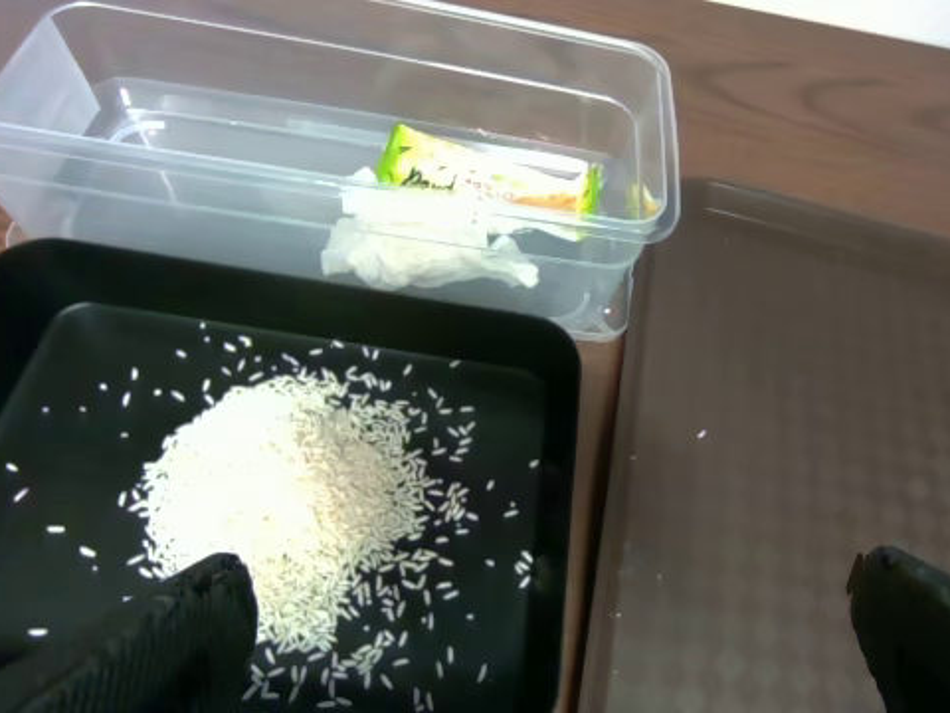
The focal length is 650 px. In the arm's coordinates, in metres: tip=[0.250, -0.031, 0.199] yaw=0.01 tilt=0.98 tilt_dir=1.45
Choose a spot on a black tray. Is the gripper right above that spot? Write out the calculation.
Black tray: at (30, 357)
Going straight down, the gripper lands at: (451, 671)
Gap right in the image: about -0.212 m
Gap up in the image: about 0.129 m
Image right, in the arm's axes = (cos(yaw), sin(yaw)) = (cos(0.01), sin(0.01)) = (1.000, 0.010)
Image up, in the arm's axes = (-sin(yaw), cos(yaw)) = (-0.010, 1.000)
Move = gap right * image right + gap up * image up = -0.212 * (1.000, 0.010) + 0.129 * (-0.010, 1.000) = (-0.213, 0.127) m
Goal = tip + move = (0.250, -0.031) + (-0.213, 0.127) = (0.037, 0.096) m
Length of the move = sqrt((-0.213)^2 + 0.127^2) = 0.248 m
Lined up (within 0.02 m)? 0.248 >= 0.02, so no
